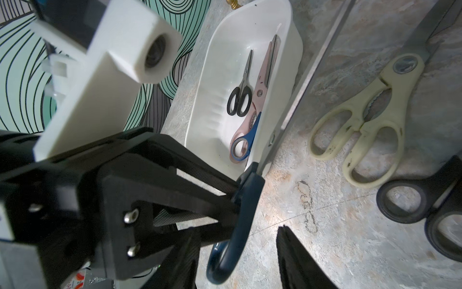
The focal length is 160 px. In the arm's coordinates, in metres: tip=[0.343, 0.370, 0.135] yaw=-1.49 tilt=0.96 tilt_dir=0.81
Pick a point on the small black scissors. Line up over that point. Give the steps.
Small black scissors: pixel (239, 99)
Where the gripper would land: (235, 235)
Gap right in the image ≈ -0.113 m (as if seen from straight overhead; perspective puts the point's pixel right of the landing spot)
Gap up in the image ≈ 0.160 m
Image right, in the arm's axes = (cos(yaw), sin(yaw)) = (cos(-1.49), sin(-1.49)) = (0.081, -0.997)
Image up, in the arm's axes = (-sin(yaw), cos(yaw)) = (0.997, 0.081)
Move = gap right × image right + gap up × image up = -0.113 × (0.081, -0.997) + 0.160 × (0.997, 0.081) = (0.150, 0.126) m
Target = tip + move = (0.343, 0.370) + (0.150, 0.126) = (0.493, 0.496) m
Distance to move = √(0.150² + 0.126²) = 0.196 m
Lined up to begin with (within 0.02 m)? 0.196 ≥ 0.02, so no
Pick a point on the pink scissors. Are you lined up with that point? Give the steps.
Pink scissors: pixel (261, 87)
Where the gripper would land: (235, 235)
Gap right in the image ≈ -0.059 m (as if seen from straight overhead; perspective puts the point's pixel right of the landing spot)
Gap up in the image ≈ 0.157 m
Image right, in the arm's axes = (cos(yaw), sin(yaw)) = (cos(-1.49), sin(-1.49)) = (0.081, -0.997)
Image up, in the arm's axes = (-sin(yaw), cos(yaw)) = (0.997, 0.081)
Move = gap right × image right + gap up × image up = -0.059 × (0.081, -0.997) + 0.157 × (0.997, 0.081) = (0.152, 0.072) m
Target = tip + move = (0.343, 0.370) + (0.152, 0.072) = (0.495, 0.442) m
Distance to move = √(0.152² + 0.072²) = 0.168 m
Lined up (within 0.02 m)? 0.168 ≥ 0.02, so no
